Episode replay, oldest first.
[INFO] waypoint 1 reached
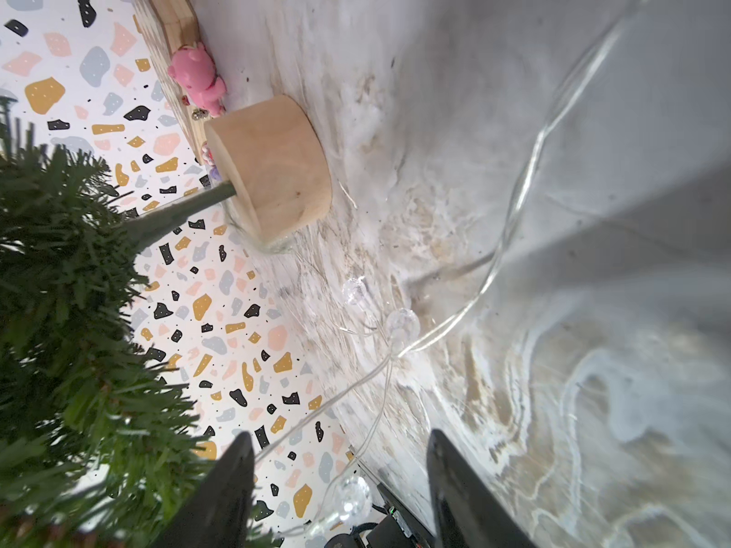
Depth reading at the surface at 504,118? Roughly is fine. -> 81 mm
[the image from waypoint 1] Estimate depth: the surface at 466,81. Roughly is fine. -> 84 mm
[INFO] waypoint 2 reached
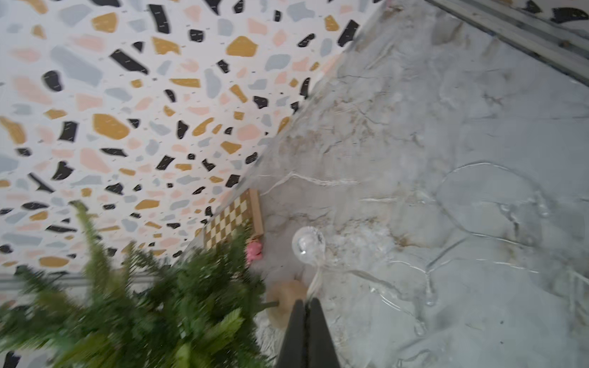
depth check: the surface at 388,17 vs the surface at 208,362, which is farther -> the surface at 388,17
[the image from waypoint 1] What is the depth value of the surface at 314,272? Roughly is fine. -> 298 mm
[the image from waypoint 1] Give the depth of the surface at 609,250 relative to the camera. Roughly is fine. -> 75 mm
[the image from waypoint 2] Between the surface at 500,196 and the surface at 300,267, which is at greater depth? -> the surface at 300,267
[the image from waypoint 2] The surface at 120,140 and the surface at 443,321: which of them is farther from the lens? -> the surface at 120,140
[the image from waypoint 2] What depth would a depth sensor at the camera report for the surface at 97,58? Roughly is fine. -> 435 mm
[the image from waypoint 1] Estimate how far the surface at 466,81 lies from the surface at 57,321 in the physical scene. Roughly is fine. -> 172 mm
